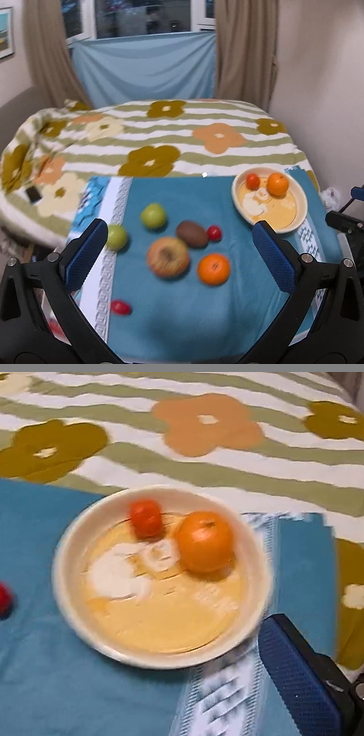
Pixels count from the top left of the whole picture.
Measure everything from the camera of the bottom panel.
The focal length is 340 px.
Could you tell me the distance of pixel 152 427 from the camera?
2.574 ft

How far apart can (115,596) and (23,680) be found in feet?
0.384

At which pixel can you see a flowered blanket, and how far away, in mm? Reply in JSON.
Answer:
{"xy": [140, 418], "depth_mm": 799}

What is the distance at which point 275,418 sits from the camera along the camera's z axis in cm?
84.8

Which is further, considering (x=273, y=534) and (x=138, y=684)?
(x=273, y=534)

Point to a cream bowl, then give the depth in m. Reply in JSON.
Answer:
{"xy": [258, 585], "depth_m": 0.317}

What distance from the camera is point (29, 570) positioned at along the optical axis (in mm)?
332

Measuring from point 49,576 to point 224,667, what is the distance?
7.67 inches

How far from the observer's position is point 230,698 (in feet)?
0.911

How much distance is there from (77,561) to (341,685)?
287 mm

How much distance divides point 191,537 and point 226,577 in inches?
2.30

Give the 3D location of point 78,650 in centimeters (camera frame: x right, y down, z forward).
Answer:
(-8.9, 8.8, 28.9)

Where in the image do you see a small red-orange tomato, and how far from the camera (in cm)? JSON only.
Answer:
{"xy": [147, 517], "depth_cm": 34.2}

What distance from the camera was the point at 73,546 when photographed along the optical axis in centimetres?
32.1

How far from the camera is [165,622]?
0.309m

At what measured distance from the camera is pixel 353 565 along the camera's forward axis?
1.896 ft

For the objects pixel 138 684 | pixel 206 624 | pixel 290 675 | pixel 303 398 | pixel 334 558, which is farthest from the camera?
pixel 303 398

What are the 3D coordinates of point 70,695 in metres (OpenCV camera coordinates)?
(-0.090, 0.123, 0.264)

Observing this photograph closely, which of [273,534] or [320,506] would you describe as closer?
[273,534]

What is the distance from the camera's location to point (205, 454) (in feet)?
2.468
